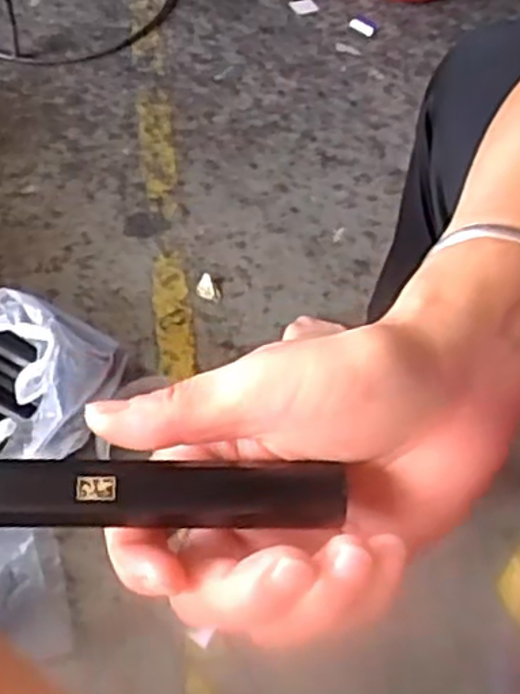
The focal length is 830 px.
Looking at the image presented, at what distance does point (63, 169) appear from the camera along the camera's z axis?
0.982 m

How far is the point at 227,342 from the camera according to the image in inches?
35.24

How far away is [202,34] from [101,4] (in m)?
0.161

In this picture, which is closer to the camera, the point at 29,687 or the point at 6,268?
the point at 29,687

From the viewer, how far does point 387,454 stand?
0.861 feet

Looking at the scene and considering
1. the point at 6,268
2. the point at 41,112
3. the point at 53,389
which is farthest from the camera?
the point at 41,112

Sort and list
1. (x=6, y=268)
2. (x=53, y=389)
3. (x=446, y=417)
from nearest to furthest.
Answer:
1. (x=446, y=417)
2. (x=53, y=389)
3. (x=6, y=268)

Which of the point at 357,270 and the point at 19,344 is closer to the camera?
the point at 19,344

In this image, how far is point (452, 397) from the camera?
26.2 centimetres

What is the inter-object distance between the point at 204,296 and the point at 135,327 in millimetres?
86

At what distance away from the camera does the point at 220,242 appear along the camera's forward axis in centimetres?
95.3

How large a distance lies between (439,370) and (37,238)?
76.1cm

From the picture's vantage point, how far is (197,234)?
954 mm

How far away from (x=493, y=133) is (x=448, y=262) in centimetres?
9.3

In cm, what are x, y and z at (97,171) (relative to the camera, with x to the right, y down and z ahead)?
(-19.9, -21.4, 98.2)

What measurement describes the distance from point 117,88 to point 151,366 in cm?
40.0

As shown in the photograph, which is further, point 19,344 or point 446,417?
point 19,344

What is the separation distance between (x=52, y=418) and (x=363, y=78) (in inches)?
24.09

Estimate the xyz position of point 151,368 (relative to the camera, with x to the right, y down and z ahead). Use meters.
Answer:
(-0.115, 0.022, 0.874)

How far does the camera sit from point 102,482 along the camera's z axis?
0.248 m

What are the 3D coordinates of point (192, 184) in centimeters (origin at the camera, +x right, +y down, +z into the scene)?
(-8.2, -19.8, 98.5)

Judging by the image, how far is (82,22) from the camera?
3.562 feet

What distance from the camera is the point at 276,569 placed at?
0.237 meters
